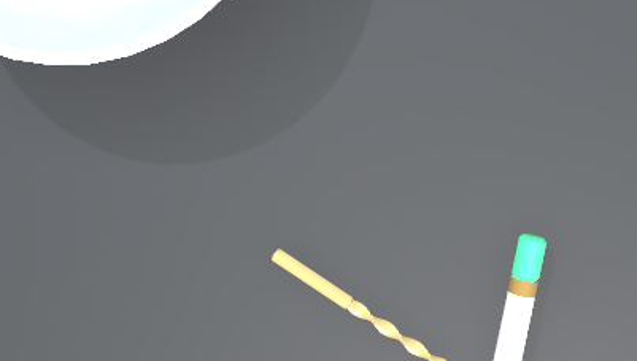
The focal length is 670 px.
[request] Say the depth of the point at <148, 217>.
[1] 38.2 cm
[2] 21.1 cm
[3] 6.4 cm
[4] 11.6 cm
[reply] 2
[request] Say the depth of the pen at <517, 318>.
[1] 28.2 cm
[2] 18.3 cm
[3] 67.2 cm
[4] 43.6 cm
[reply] 2
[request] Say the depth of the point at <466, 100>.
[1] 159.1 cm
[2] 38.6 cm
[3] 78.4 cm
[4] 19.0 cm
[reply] 4
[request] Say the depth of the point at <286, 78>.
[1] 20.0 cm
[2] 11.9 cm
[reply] 1
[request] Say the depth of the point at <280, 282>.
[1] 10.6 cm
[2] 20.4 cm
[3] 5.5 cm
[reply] 2
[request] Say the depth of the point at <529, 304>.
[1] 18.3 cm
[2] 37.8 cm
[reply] 1
